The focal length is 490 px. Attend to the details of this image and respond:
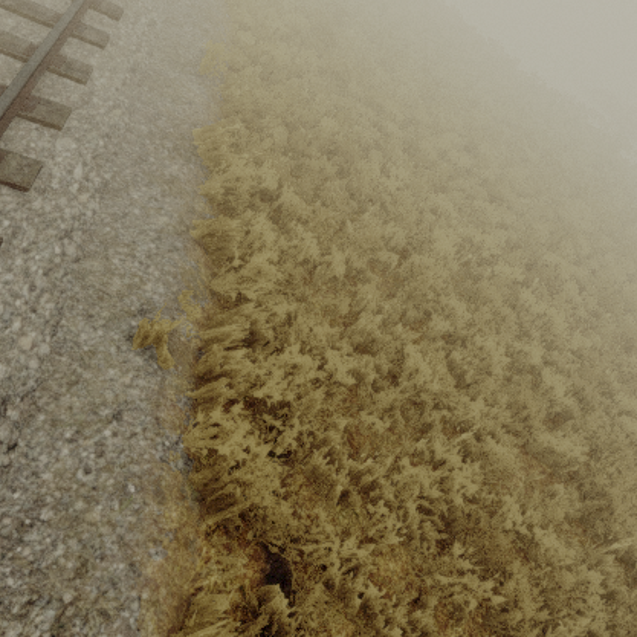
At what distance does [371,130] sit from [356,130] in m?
0.48

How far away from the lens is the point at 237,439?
412 centimetres

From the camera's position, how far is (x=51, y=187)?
4.73 meters

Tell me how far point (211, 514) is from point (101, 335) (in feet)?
5.50

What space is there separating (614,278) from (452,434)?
7.87 metres

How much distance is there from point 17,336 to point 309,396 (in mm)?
2524

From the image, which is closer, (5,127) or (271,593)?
(271,593)

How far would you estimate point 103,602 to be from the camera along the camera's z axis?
3.25 metres

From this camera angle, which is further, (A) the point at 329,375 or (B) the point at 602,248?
(B) the point at 602,248

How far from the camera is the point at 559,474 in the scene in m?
6.52

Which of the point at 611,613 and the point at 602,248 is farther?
the point at 602,248

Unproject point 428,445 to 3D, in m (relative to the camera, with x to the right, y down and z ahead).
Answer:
(1.24, 1.36, 5.53)

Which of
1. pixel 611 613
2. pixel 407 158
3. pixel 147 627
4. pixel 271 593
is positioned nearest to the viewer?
pixel 147 627

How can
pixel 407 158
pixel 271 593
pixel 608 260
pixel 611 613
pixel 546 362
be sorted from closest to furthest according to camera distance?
pixel 271 593
pixel 611 613
pixel 546 362
pixel 407 158
pixel 608 260

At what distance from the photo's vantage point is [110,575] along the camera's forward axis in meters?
3.35

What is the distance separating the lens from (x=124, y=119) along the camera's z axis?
6.05m

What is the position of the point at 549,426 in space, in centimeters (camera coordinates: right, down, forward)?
(336, 153, 704)

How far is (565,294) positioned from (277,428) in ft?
21.0

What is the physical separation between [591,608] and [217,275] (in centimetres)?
534

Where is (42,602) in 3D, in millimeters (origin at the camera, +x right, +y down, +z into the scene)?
(-1517, 1550, 3132)

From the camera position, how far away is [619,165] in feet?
69.9

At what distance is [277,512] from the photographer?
3.98m

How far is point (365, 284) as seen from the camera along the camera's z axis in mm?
6604
